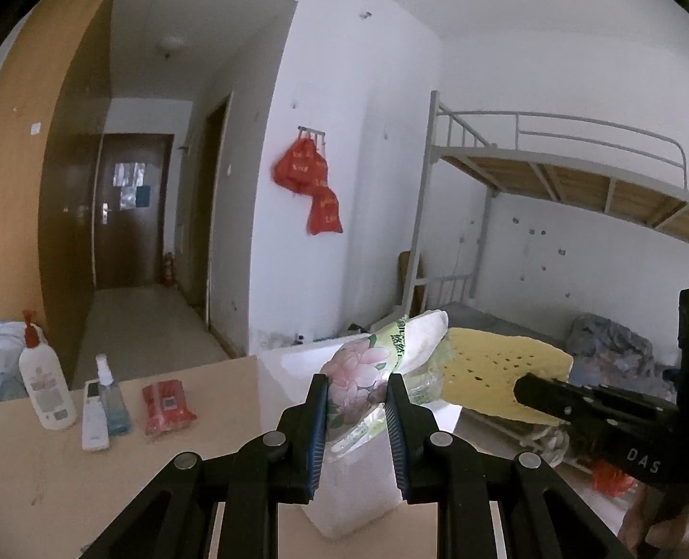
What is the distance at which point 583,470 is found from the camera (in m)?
0.910

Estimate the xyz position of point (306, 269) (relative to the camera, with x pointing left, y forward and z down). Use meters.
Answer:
(0.250, 1.920, -0.068)

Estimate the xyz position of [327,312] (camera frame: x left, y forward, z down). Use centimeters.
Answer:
(12.2, 213.2, 24.1)

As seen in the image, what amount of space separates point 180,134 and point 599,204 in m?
4.406

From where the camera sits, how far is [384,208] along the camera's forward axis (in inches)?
88.70

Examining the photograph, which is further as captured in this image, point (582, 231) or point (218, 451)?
point (582, 231)

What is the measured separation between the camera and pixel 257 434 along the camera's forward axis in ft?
1.290

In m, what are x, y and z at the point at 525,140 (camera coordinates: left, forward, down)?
(-1.371, 1.794, -1.120)

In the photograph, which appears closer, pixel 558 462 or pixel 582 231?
pixel 558 462

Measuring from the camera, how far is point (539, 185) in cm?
147.9

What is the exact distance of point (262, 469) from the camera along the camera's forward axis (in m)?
0.063

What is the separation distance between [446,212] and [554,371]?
8.100 feet

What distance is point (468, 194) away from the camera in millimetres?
2264

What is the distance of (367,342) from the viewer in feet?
0.395

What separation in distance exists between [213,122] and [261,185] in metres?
1.396

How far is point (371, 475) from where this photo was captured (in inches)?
8.59

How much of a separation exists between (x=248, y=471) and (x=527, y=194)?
2.350 m

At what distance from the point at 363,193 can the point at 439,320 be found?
205.0 cm

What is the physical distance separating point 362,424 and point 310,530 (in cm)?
26.1

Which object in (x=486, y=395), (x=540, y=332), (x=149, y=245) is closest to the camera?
(x=486, y=395)

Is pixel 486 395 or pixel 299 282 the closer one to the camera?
pixel 486 395

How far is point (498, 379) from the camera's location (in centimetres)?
17.6

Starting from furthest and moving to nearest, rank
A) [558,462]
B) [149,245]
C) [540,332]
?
1. [149,245]
2. [540,332]
3. [558,462]
